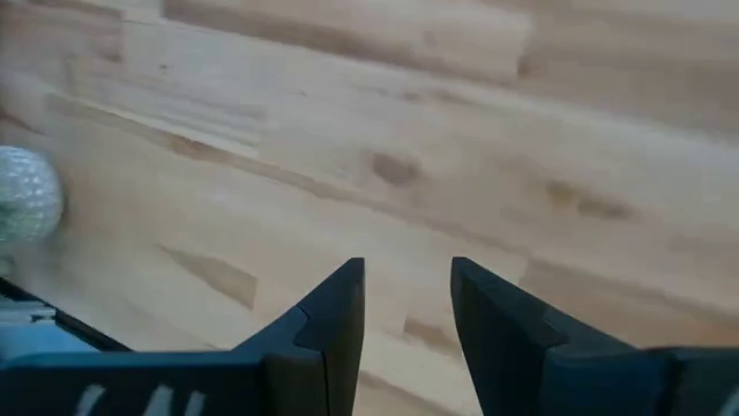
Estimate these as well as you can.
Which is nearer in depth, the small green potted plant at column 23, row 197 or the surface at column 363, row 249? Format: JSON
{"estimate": "surface at column 363, row 249"}
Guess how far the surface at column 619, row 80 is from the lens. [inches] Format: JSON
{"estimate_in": 8.1}
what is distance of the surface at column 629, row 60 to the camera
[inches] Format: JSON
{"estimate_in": 8.0}
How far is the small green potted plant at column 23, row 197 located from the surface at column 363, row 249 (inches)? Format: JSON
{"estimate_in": 12.2}
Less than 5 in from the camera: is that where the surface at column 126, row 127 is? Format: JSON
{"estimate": false}
